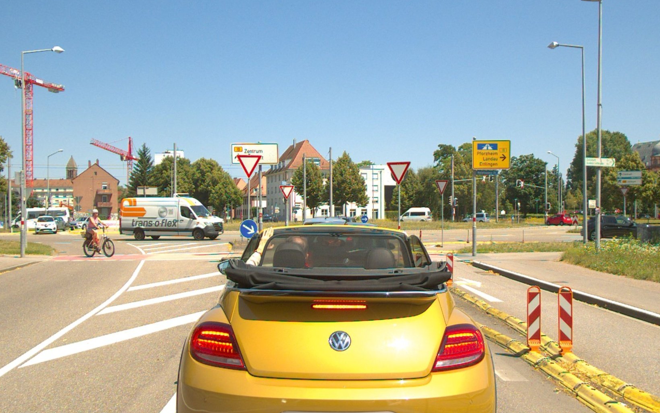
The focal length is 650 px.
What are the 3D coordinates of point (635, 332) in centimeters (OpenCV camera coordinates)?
(420, 165, 886)

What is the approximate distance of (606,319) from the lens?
394 inches

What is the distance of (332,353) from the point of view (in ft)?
10.9

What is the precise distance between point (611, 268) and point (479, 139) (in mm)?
10267

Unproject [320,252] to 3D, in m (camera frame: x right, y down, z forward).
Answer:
(-0.07, 0.31, 4.62)

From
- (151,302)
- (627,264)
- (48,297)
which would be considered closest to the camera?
(151,302)

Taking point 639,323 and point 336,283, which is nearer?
point 336,283

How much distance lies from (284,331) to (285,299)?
0.15 metres

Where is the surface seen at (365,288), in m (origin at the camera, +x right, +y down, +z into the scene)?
(0.19, 0.43, 3.58)

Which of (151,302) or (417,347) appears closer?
(417,347)

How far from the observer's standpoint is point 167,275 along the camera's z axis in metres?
17.5

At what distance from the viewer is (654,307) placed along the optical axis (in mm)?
10451

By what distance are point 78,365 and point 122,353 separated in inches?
22.3

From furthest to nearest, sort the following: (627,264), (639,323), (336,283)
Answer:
(627,264), (639,323), (336,283)

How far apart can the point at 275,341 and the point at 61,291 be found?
12.6 metres

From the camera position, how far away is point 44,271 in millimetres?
20175

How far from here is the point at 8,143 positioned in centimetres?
3558

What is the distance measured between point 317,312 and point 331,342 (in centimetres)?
21

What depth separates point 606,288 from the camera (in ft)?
43.2

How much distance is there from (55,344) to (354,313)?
19.2 feet

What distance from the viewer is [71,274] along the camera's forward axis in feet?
62.6

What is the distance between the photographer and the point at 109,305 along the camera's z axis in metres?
11.8

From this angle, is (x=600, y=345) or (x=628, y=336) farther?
(x=628, y=336)
